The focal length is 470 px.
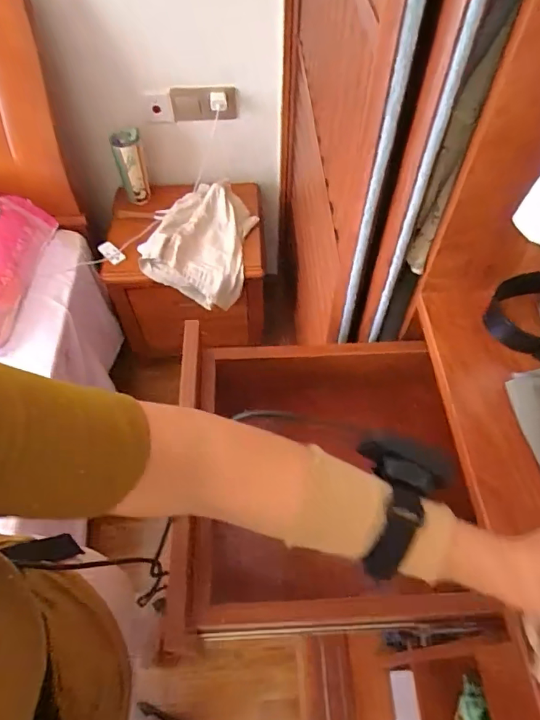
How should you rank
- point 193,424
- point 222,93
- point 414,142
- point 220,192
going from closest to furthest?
point 193,424, point 414,142, point 222,93, point 220,192

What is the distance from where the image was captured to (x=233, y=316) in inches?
51.78

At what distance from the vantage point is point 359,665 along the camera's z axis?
3.383 feet

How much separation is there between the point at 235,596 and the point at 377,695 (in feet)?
1.910

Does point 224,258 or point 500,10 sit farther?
point 224,258

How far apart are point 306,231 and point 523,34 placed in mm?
968

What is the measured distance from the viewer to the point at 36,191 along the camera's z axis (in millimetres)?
1015

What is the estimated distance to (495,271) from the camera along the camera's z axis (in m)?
0.512

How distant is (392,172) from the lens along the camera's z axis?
16.95 inches

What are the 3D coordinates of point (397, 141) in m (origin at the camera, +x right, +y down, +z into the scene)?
(0.108, -0.185, 0.401)

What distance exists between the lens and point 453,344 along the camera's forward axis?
22.18 inches

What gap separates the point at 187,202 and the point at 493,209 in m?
0.892

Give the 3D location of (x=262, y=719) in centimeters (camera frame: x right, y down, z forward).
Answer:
(-1.6, 78.9, 104.3)

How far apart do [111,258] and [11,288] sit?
0.227 meters

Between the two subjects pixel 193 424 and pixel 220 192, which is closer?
pixel 193 424

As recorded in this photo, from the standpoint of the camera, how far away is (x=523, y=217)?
1.191ft

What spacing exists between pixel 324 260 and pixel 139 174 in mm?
512

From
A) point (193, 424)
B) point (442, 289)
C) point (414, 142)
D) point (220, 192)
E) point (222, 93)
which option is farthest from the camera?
point (220, 192)

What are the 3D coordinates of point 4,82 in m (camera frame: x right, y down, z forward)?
(-0.466, -0.486, 0.833)

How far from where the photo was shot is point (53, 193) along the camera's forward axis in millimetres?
1008

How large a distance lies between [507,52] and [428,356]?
315 millimetres

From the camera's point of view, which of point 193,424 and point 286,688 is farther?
point 286,688

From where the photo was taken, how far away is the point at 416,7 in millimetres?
303
